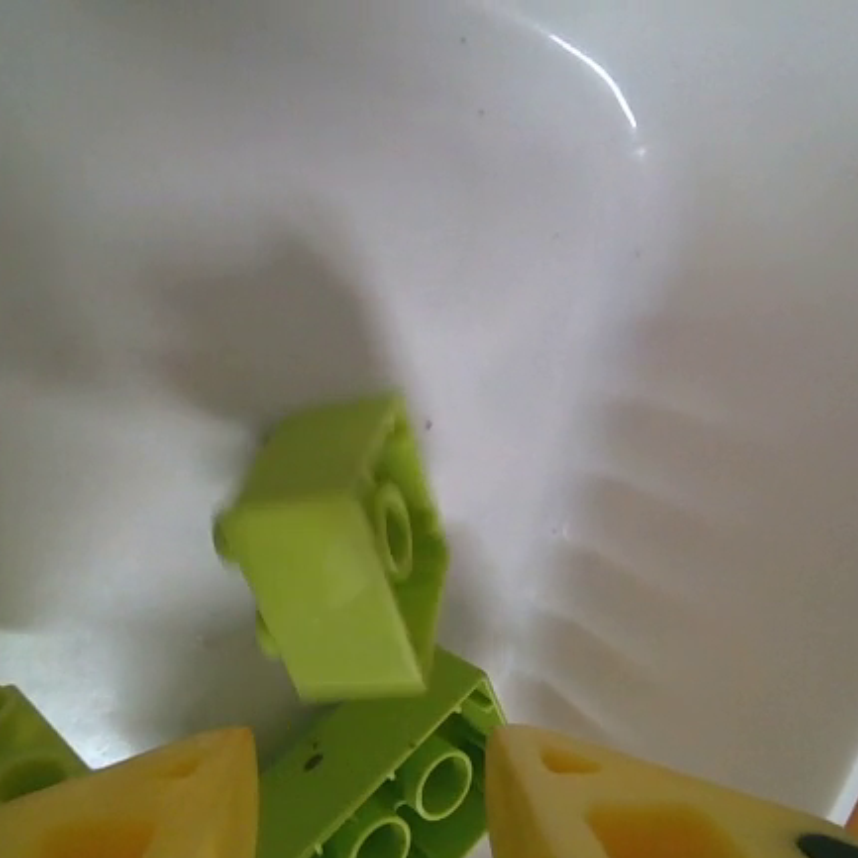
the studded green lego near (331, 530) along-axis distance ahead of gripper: 1.5 cm
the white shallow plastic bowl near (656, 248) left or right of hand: Right
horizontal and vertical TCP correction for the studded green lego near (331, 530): Left by 0.5 cm; up by 2.4 cm
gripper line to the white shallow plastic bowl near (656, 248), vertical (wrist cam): Up by 4.9 cm
